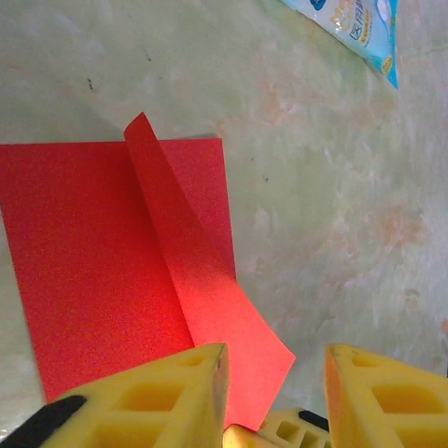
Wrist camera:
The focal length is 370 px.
> The gripper needs to line up with the paper located at [95, 261]; what side-to-side move does that take in cm? Answer in a sentence.
Measured sideways from the fingers, the position of the paper located at [95, 261] is 7.0 centimetres to the left.
> What's the camera's distance to the paper located at [95, 261] in cm? Answer in a sentence.
The paper located at [95, 261] has a depth from the camera of 13.9 centimetres.
